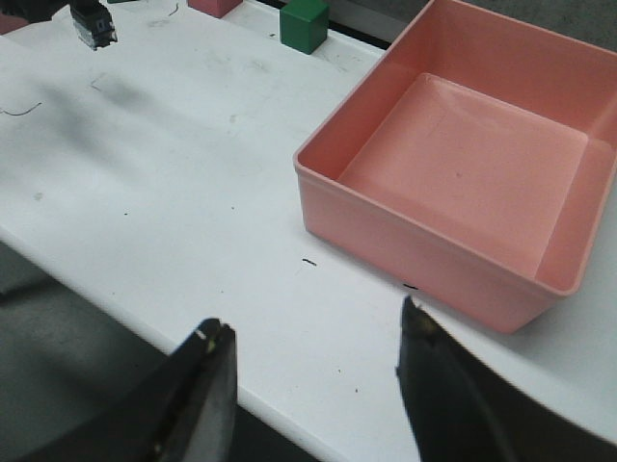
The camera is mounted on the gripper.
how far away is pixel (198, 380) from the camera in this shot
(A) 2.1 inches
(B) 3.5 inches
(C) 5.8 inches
(B)
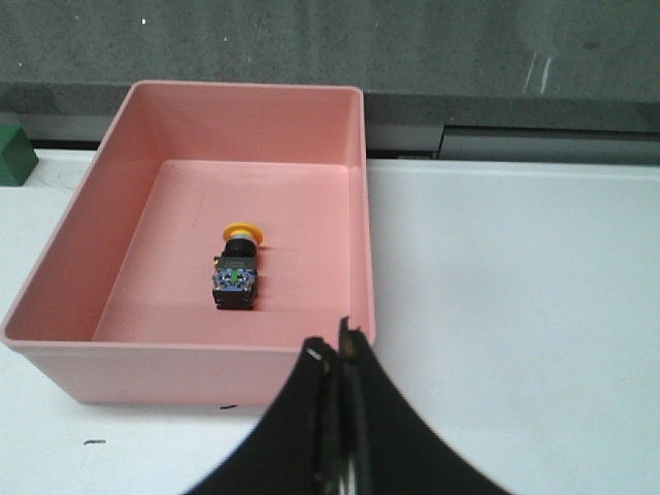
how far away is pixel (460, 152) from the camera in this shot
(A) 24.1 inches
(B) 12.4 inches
(A)
